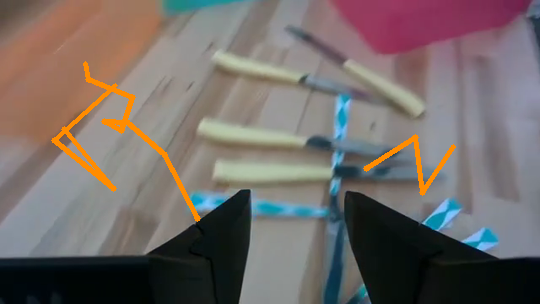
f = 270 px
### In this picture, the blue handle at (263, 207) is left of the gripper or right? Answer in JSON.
{"estimate": "left"}

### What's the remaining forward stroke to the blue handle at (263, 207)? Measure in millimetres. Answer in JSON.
{"estimate_mm": 110}

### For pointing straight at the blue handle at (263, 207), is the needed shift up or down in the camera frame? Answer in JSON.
{"estimate": "down"}

